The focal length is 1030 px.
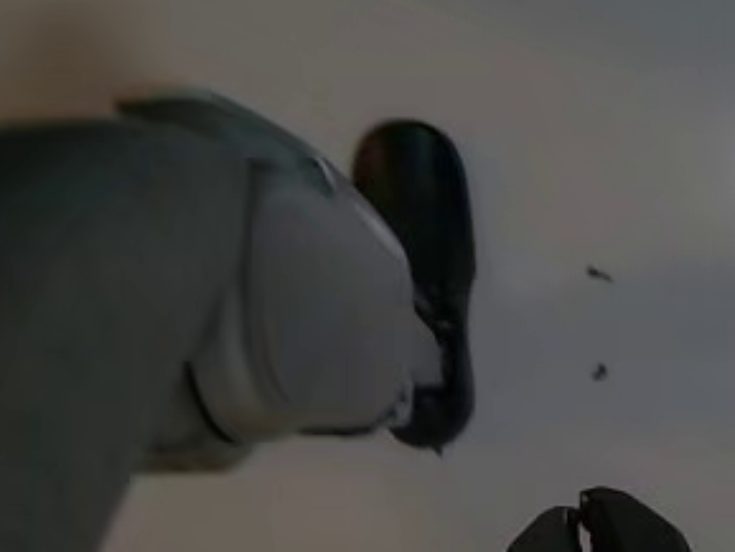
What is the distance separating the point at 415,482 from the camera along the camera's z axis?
65.2 centimetres

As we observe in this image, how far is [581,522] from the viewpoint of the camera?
9.9 centimetres

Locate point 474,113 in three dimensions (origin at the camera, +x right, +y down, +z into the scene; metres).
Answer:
(0.065, -0.096, 0.609)

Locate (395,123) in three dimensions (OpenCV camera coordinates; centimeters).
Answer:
(1.8, -8.9, 60.8)

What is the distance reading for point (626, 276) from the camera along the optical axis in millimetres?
613

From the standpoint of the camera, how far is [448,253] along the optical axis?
60.6 centimetres

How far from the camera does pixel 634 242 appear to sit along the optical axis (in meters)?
0.608

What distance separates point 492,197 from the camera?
2.023 feet

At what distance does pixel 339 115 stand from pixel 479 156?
8.6 cm

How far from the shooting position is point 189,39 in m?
0.627

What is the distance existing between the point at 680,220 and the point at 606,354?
9.4 centimetres

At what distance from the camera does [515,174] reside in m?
0.612

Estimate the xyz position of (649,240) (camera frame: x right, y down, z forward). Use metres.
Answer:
(0.171, -0.022, 0.607)

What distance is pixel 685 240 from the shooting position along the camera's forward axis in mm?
603

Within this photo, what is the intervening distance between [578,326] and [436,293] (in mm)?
92
